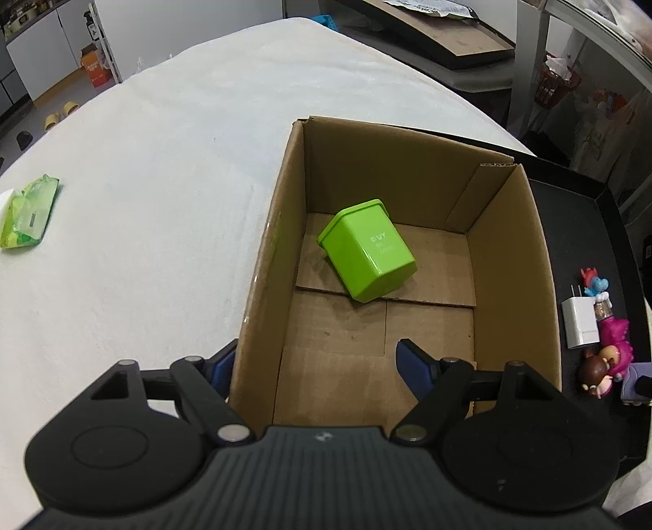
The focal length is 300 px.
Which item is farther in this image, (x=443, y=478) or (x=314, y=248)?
(x=314, y=248)

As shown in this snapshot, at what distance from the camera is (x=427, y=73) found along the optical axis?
1.399 feet

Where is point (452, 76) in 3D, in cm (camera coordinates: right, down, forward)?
(23.1, -34.9, 42.2)

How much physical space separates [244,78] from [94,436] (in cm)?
45.7

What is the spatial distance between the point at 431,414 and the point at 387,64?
1.574 ft

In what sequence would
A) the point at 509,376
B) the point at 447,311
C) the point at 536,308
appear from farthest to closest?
the point at 447,311, the point at 536,308, the point at 509,376

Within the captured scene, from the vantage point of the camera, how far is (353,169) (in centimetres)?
19.6

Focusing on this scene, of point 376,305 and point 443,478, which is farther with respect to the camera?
point 376,305

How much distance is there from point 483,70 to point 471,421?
0.677 metres

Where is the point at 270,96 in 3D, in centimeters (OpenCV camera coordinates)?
(-6.7, -22.6, 34.1)

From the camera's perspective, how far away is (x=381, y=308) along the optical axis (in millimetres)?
211

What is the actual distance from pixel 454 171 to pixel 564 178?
22.4 cm

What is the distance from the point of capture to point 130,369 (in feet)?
0.269

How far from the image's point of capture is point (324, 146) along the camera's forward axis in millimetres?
182

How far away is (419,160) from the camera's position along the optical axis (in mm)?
181

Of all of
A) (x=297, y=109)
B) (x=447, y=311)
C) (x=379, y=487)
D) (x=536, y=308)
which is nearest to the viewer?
(x=379, y=487)

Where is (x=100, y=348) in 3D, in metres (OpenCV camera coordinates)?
(-0.183, 0.063, 0.195)

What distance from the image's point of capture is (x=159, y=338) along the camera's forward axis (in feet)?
0.663

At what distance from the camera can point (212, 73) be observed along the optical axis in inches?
14.98

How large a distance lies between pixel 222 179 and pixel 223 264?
3.76 inches

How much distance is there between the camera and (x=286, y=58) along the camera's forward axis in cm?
39.4

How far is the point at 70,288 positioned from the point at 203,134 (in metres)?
0.223

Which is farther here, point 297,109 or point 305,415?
point 297,109
